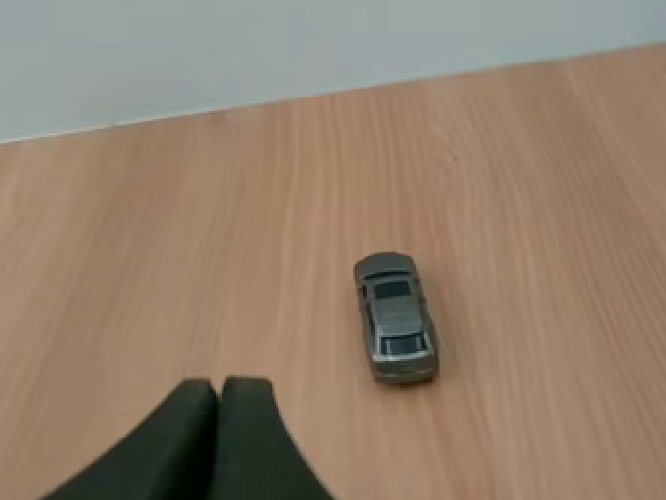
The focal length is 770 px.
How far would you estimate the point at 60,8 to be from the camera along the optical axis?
0.446 m

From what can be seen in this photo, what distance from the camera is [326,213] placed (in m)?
0.382

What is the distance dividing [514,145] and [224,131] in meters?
0.173

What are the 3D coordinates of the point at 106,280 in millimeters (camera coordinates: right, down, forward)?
(-110, 15, 370)

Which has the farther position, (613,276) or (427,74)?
(427,74)

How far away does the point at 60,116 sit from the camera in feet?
1.616

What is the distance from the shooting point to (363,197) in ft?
1.272

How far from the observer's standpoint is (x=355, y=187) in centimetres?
39.5

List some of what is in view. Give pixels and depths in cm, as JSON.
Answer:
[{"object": "car", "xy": [395, 318], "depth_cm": 28.7}]

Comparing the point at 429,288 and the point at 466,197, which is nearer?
the point at 429,288

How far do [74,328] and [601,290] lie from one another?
0.227m

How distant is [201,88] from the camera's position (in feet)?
1.577

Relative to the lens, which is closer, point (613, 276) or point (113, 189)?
point (613, 276)

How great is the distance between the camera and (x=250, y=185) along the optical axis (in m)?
0.413

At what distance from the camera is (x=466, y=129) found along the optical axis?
0.421 metres

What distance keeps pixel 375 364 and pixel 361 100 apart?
22.9 cm

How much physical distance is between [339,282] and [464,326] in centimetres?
6.1

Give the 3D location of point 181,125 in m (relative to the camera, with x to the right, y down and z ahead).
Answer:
(-0.096, -0.079, 0.481)
